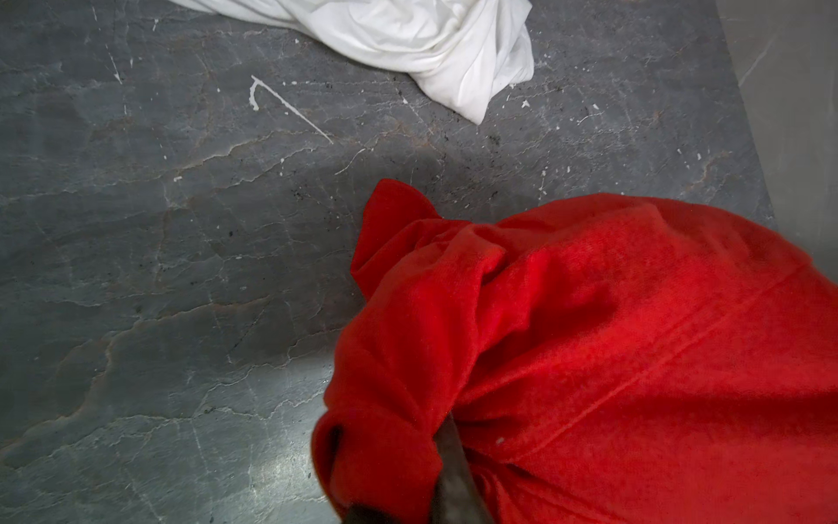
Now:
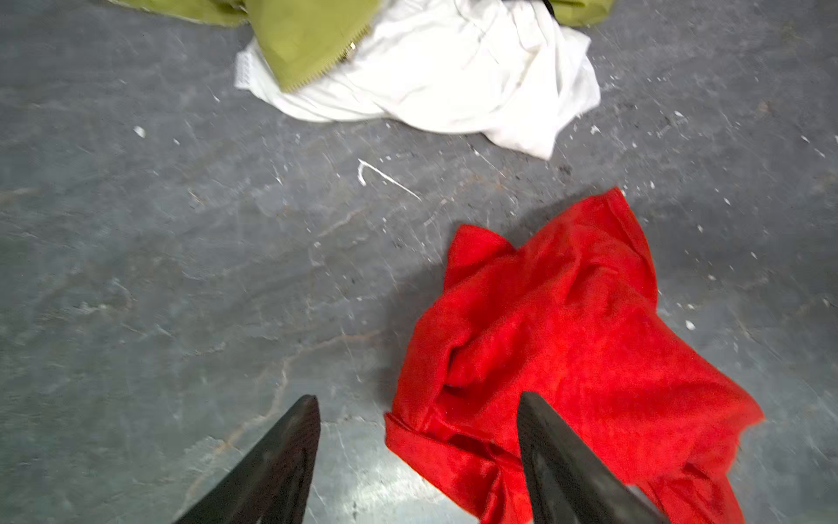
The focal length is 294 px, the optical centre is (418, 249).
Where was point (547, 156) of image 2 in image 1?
[479, 121]
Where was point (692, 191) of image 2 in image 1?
[598, 181]
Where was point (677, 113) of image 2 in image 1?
[595, 106]
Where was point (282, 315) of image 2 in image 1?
[111, 272]
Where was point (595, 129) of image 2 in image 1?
[525, 103]
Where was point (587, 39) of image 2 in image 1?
[529, 5]
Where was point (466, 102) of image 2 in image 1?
[397, 34]
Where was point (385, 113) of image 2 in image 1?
[294, 21]
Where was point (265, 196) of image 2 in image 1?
[91, 96]
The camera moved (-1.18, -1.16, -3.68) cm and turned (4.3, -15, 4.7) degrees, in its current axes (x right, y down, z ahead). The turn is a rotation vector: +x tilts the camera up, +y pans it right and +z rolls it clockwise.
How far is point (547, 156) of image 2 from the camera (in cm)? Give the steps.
Same point in image 1: (479, 121)
Lens distortion: small, but non-square pixels can throw off triangulation
Depth ≈ 29.7 cm
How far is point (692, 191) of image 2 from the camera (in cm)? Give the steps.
Same point in image 1: (598, 181)
Lens distortion: small
With the camera's turn undone = (598, 181) rotated by (-4.3, 15, -4.7) degrees = (715, 170)
Disparity in x = 715 - 692 = 23 px
Pixels from centre = 715 - 418 = 297 px
Depth = (focal length × move right - pixels from centre × move ahead) / disparity = (294 × (-1.18) - 297 × (-3.68)) / 23 = (-346.92 - (-1092.96)) / 23 = 746.04 / 23 = 32.4 cm
